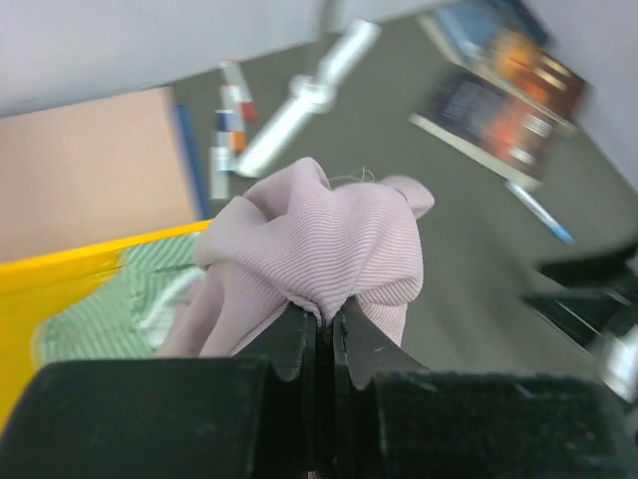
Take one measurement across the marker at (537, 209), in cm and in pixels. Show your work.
Actual size ≈ 12.9 cm
Edges: (510, 182), (570, 242)
Size in pixels = √((570 - 510)² + (242 - 182)²) = 85 px
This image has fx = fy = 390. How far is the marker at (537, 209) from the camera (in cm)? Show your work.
Depth = focal length · actual size / size in pixels = 390 · 12.9 / 85 = 59.2 cm
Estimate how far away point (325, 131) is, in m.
0.621
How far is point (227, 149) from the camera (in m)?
0.582
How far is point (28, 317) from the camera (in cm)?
47.1
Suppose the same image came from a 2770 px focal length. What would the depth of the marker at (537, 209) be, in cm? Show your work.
Depth = focal length · actual size / size in pixels = 2770 · 12.9 / 85 = 420.4 cm
